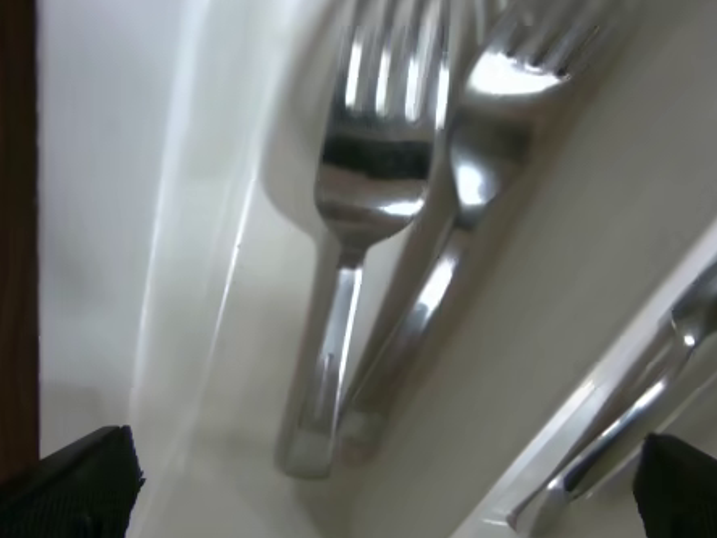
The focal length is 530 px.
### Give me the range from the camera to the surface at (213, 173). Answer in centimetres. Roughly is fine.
approx. 13cm

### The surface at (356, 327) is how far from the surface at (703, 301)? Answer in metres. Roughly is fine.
approx. 0.11m

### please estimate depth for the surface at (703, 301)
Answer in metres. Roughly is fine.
approx. 0.15m

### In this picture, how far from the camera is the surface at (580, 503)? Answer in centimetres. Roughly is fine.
approx. 22cm

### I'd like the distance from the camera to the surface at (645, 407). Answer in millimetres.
approx. 188mm

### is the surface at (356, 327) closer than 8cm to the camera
nope

